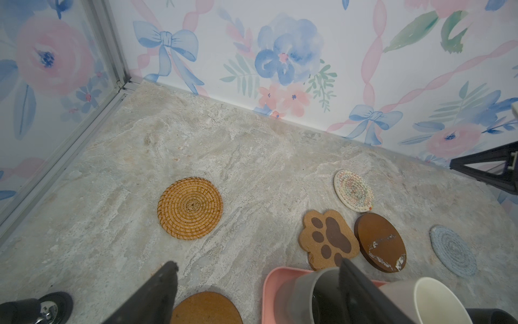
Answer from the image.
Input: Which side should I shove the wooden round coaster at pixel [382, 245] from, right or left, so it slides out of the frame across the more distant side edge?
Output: Right
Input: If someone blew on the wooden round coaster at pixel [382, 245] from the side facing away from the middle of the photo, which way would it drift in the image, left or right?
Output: Left
